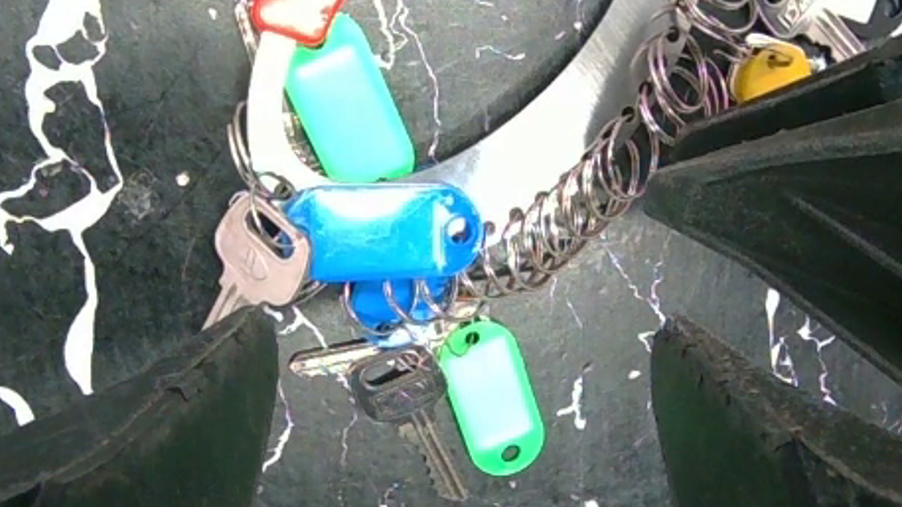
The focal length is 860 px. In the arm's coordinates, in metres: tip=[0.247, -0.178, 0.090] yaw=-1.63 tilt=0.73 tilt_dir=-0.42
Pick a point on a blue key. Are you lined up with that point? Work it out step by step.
Blue key: at (393, 231)
Where the gripper would land if it went straight down: (394, 256)
Gap right in the picture ≈ 0.001 m
Gap up in the picture ≈ 0.006 m
Picture right, in the arm's axes = (cos(yaw), sin(yaw)) = (cos(-1.63), sin(-1.63)) = (-0.059, -0.998)
Picture up, in the arm's axes = (-sin(yaw), cos(yaw)) = (0.998, -0.059)
Move = gap right × picture right + gap up × picture up = 0.001 × (-0.059, -0.998) + 0.006 × (0.998, -0.059) = (0.006, -0.001) m
Goal = tip + move = (0.247, -0.178) + (0.006, -0.001) = (0.253, -0.179) m
Length of the move = √(0.006² + (-0.001)²) = 0.006 m
Lined up (within 0.02 m)? 0.006 < 0.02, so yes
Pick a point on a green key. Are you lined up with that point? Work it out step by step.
Green key: at (480, 360)
Where the gripper would land if it went straight down: (394, 256)
Gap right in the picture ≈ 0.027 m
Gap up in the picture ≈ -0.033 m
Picture right, in the arm's axes = (cos(yaw), sin(yaw)) = (cos(-1.63), sin(-1.63)) = (-0.059, -0.998)
Picture up, in the arm's axes = (-sin(yaw), cos(yaw)) = (0.998, -0.059)
Move = gap right × picture right + gap up × picture up = 0.027 × (-0.059, -0.998) + (-0.033) × (0.998, -0.059) = (-0.035, -0.025) m
Goal = tip + move = (0.247, -0.178) + (-0.035, -0.025) = (0.212, -0.203) m
Length of the move = √((-0.035)² + (-0.025)²) = 0.043 m
Lined up (within 0.02 m)? 0.043 ≥ 0.02, so no
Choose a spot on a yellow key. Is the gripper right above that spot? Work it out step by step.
Yellow key: at (770, 60)
Where the gripper would land if it went straight down: (394, 256)
Gap right in the picture ≈ 0.108 m
Gap up in the picture ≈ 0.045 m
Picture right, in the arm's axes = (cos(yaw), sin(yaw)) = (cos(-1.63), sin(-1.63)) = (-0.059, -0.998)
Picture up, in the arm's axes = (-sin(yaw), cos(yaw)) = (0.998, -0.059)
Move = gap right × picture right + gap up × picture up = 0.108 × (-0.059, -0.998) + 0.045 × (0.998, -0.059) = (0.039, -0.110) m
Goal = tip + move = (0.247, -0.178) + (0.039, -0.110) = (0.286, -0.288) m
Length of the move = √(0.039² + (-0.110)²) = 0.117 m
Lined up (within 0.02 m)? 0.117 ≥ 0.02, so no
